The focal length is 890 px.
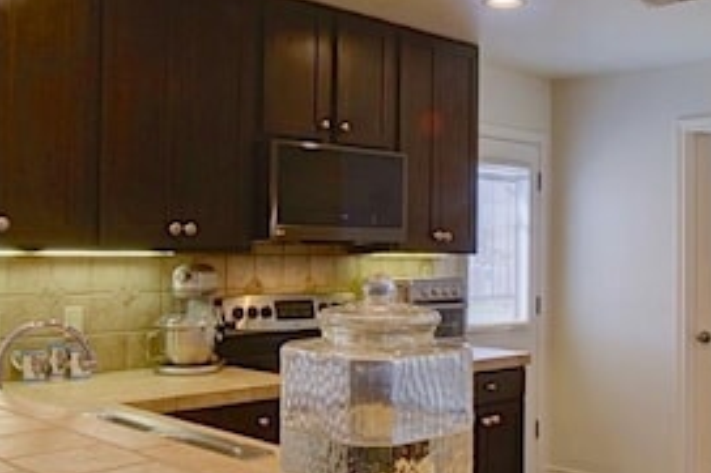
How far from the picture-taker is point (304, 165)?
3533mm

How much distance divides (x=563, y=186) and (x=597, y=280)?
1.93ft

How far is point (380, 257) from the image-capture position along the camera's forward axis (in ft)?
14.4

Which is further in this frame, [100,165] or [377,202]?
[377,202]

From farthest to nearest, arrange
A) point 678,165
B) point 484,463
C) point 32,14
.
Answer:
point 678,165 → point 484,463 → point 32,14

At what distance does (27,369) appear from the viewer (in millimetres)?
3043

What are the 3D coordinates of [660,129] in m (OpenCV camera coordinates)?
(1.60, -0.55, 4.67)

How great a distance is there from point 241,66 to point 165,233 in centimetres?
70

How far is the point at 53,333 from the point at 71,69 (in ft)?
3.00

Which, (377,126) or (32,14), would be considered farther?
(377,126)

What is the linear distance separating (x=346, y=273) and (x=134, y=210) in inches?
52.3

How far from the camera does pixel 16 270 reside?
321cm

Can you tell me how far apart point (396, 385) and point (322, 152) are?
97.4 inches

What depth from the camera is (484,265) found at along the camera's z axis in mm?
4874

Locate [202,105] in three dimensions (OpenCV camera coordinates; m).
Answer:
(-0.54, -0.46, 3.32)

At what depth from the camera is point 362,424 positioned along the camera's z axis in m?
1.19

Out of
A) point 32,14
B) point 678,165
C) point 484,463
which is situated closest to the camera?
point 32,14

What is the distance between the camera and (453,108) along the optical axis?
167 inches

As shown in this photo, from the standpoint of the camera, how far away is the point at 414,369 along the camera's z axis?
1.22 metres

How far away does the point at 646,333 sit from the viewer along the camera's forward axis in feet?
15.3

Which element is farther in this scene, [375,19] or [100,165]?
[375,19]

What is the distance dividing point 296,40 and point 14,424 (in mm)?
2531

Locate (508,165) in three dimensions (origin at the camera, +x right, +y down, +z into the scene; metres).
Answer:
(0.84, -0.38, 4.92)
